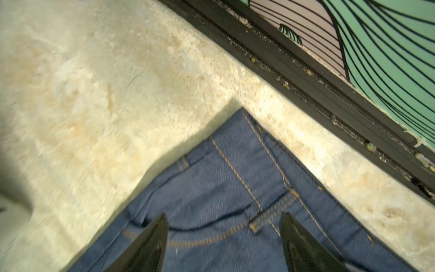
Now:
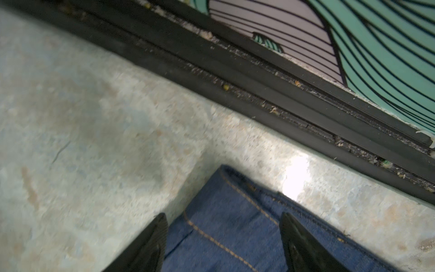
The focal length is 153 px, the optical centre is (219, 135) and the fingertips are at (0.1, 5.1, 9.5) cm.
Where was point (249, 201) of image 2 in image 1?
[257, 137]
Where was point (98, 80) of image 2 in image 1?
[170, 33]
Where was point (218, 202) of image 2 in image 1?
[236, 131]
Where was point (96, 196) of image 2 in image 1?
[151, 114]
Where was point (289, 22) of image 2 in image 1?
[308, 17]
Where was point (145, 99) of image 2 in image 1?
[198, 52]
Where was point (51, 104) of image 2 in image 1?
[137, 44]
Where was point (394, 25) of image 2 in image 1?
[382, 30]
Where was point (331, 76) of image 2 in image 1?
[337, 70]
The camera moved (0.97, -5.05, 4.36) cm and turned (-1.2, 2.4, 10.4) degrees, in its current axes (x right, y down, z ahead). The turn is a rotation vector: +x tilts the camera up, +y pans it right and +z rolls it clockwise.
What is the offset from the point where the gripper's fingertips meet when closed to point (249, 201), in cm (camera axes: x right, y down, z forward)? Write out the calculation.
Same point in image 1: (257, 137)
Lens distortion: small
With the camera's turn undone = (257, 137) rotated by (1.2, -2.4, -10.4) degrees = (250, 128)
Disparity in y = 128 - 201 = -73 px
Pixels from centre = 128 - 135 = -7 px
Depth = (focal length * move down - pixels from centre * move ahead) / disparity = (153 * (-5.05) - (-7) * 4.36) / (-73) = (-772.65 - (-30.52)) / (-73) = -742.13 / (-73) = 10.2 cm
Right of the camera ≈ 2.0 cm
Down from the camera ≈ 4.1 cm
From the fingertips = (right, down, depth) - fingertips = (2.0, 4.1, 10.2) - (0.1, 5.1, 9.5) = (1.9, -1.0, 0.7) cm
Between the fingers? maybe
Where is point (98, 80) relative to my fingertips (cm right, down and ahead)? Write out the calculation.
Same point in image 1: (170, 33)
Lens distortion: small
With the camera's turn undone = (170, 33) rotated by (1.2, -2.4, -10.4) degrees = (144, 38)
Disparity in x = 144 - 98 = 46 px
Pixels from centre = 144 - 219 = -75 px
Depth = (focal length * move right - pixels from centre * move ahead) / disparity = (153 * 0.97 - (-75) * 4.36) / 46 = (148.41 - (-327)) / 46 = 475.41 / 46 = 10.3 cm
Right of the camera ≈ -8.2 cm
Down from the camera ≈ -3.4 cm
From the fingertips = (right, down, depth) - fingertips = (-8.2, -3.4, 10.3) - (0.1, 5.1, 9.5) = (-8.3, -8.5, 0.8) cm
Between the fingers? no
